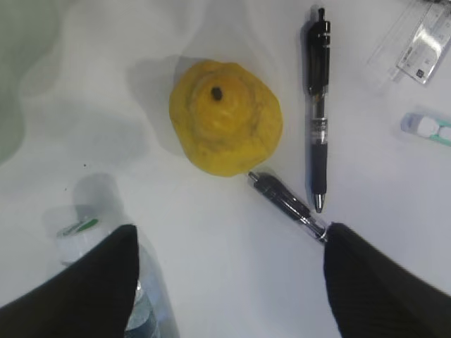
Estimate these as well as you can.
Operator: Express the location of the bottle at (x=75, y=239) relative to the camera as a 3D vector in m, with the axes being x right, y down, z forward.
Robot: (-0.093, 0.051, 0.216)
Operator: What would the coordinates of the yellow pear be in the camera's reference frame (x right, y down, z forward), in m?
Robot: (0.000, -0.021, 0.170)
